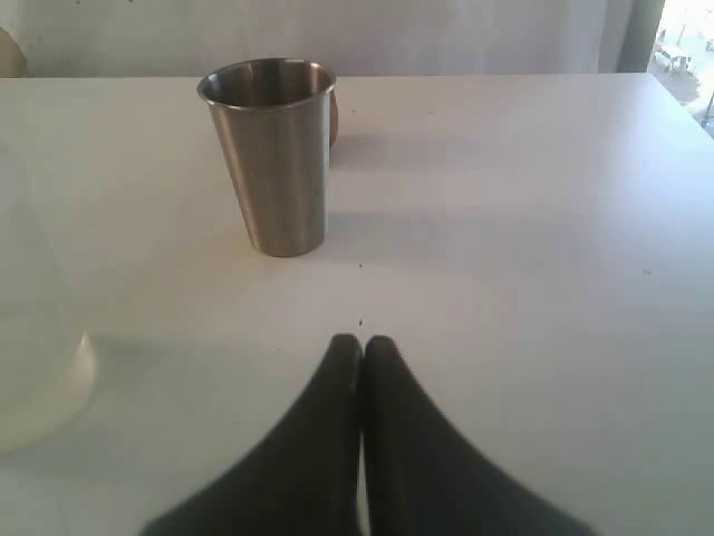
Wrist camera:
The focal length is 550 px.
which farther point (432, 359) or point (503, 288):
Point (503, 288).
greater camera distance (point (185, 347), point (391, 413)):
Point (185, 347).
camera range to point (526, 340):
33.1 centimeters.
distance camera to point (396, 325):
34.5 centimeters.
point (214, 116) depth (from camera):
34.1 centimeters.
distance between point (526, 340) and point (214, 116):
23.3 centimeters.
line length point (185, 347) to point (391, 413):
27.7 centimeters.
